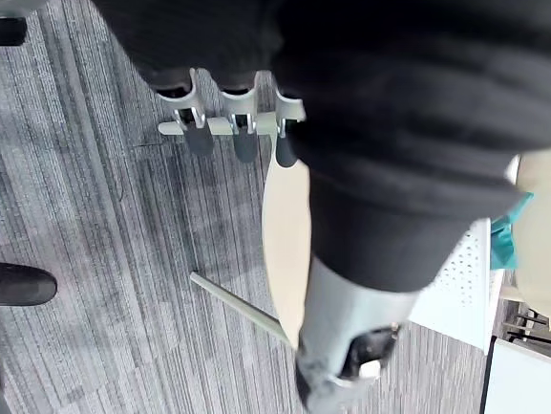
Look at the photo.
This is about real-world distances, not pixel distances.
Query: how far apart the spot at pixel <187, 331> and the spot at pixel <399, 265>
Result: Approx. 78.6 cm.
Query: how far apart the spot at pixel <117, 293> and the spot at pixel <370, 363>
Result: Approx. 67.7 cm.
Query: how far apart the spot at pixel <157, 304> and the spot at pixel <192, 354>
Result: Approx. 18.6 cm.
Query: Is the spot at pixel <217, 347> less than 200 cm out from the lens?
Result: Yes.
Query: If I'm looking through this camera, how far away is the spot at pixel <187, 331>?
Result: Approx. 73.9 cm.
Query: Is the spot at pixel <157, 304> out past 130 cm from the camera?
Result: No.
